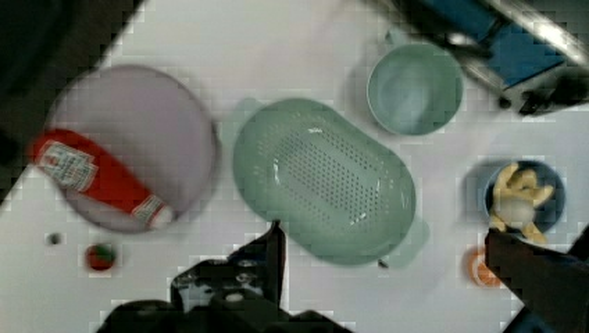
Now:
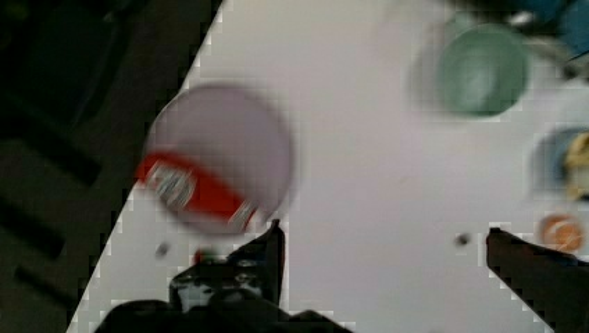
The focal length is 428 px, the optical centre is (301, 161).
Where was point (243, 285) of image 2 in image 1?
on the gripper
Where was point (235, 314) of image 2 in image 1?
on the gripper
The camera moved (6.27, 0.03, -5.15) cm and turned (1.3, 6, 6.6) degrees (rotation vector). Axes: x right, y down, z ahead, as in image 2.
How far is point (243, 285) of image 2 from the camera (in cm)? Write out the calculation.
In image 1: it moves with the camera, so can't triangulate
Depth by eye ≈ 10.8 cm
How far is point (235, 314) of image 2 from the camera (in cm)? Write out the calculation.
In image 1: it moves with the camera, so can't triangulate
Depth by eye ≈ 9.6 cm
